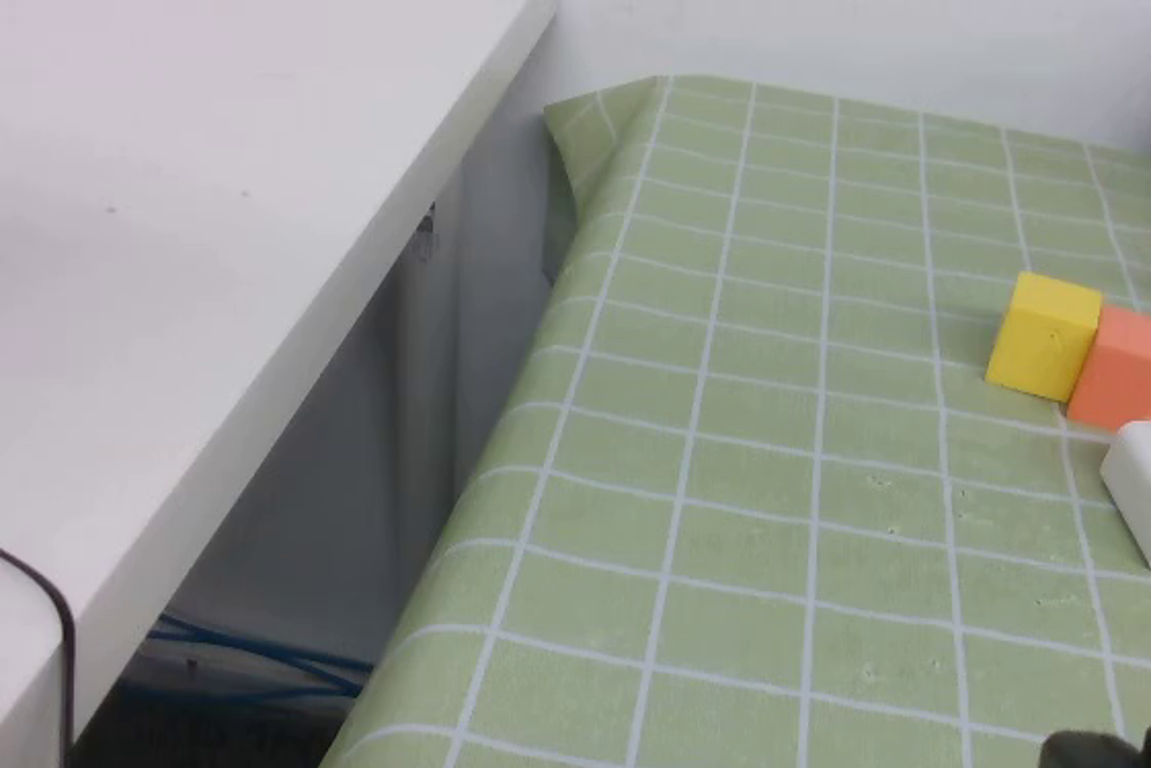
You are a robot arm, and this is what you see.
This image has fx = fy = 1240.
Question: To tow the yellow toy closer to the centre of the photo, which side of it should the rope be tied to, left or right?
Answer: left

Question: Which way should the wrist camera pan, left or right, to bring the yellow toy to the middle of the image?
Answer: right

